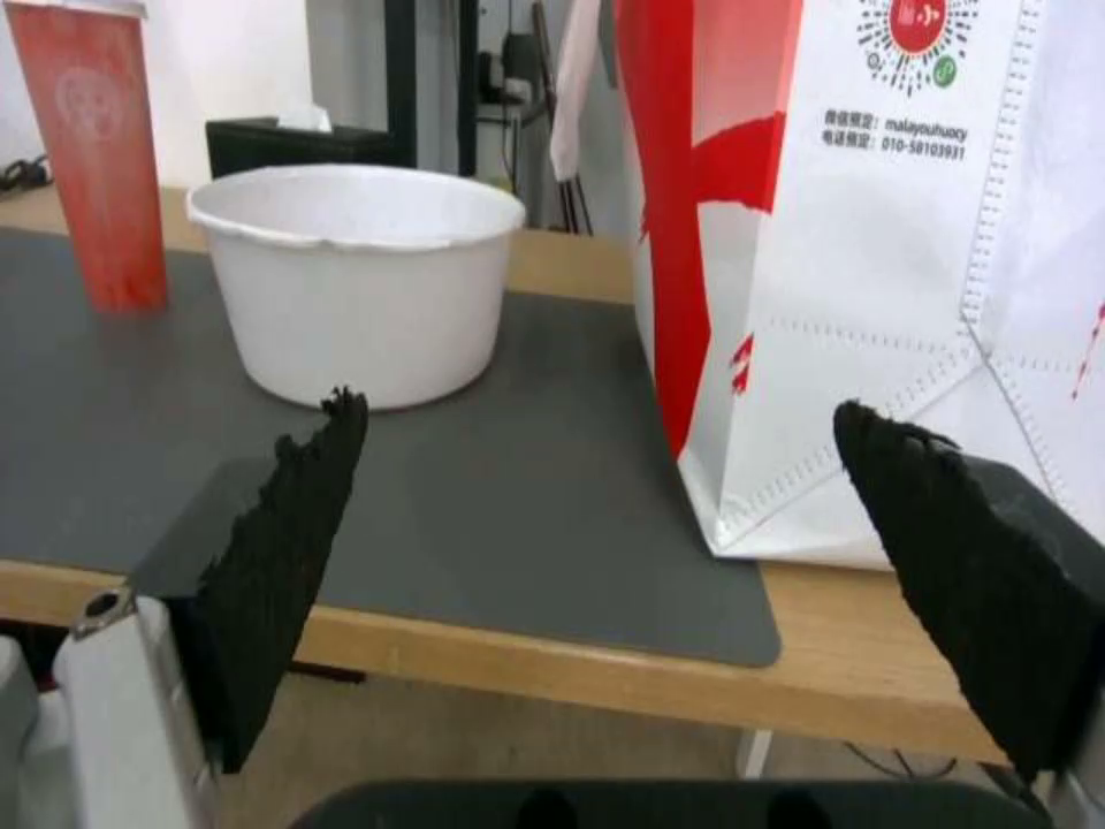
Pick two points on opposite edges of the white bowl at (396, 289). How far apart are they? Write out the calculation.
Physical size ~ 18.2 cm
Edge pixels: (218, 279), (502, 295)
Size in the image = sqrt((502 - 218)**2 + (295 - 279)**2) = 284 px
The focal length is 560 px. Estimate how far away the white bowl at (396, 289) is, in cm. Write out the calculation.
Depth = focal length * physical size / size in the image = 560 * 18.2 / 284 = 35.9 cm
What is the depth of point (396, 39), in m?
0.909
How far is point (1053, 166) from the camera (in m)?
0.222
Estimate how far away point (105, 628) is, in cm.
6.4
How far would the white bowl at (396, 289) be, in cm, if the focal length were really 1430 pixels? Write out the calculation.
Depth = focal length * physical size / size in the image = 1430 * 18.2 / 284 = 91.6 cm
